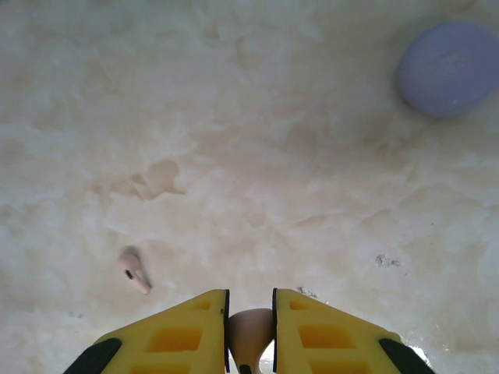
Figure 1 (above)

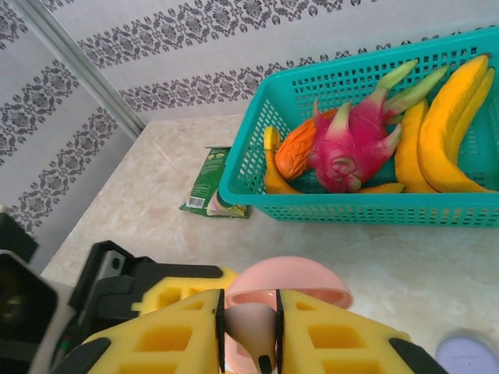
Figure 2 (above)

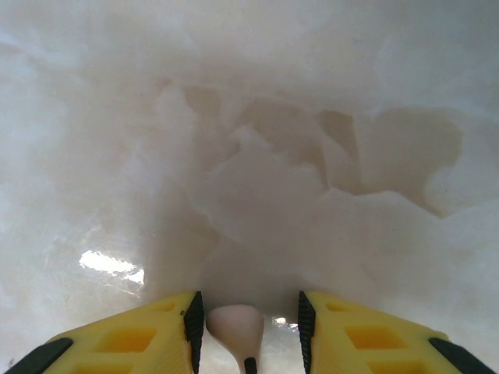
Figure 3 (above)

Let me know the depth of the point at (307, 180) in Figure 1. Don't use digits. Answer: twenty centimetres
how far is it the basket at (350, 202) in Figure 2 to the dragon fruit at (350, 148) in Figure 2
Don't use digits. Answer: nine centimetres
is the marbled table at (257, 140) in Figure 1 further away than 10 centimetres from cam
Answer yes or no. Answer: yes
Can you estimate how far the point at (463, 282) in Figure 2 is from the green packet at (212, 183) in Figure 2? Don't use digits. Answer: thirty-seven centimetres
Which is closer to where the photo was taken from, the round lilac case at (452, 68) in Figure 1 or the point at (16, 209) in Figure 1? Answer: the round lilac case at (452, 68) in Figure 1
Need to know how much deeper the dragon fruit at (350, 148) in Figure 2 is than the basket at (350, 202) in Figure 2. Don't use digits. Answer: six centimetres
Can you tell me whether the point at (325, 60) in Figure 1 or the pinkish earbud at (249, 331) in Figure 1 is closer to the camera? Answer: the pinkish earbud at (249, 331) in Figure 1
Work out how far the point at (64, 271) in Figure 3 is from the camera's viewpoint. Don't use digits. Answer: nine centimetres
